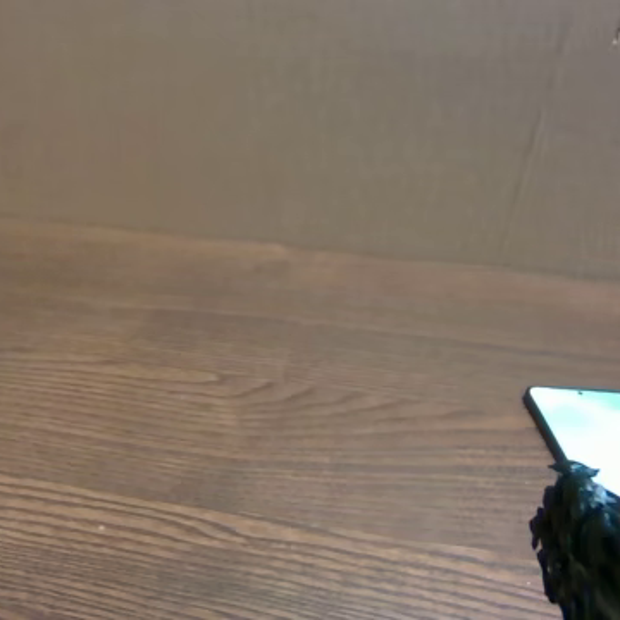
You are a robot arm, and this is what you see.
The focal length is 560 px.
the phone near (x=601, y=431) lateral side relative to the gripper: right
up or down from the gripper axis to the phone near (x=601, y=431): down
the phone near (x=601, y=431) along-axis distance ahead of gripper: 0.213 m
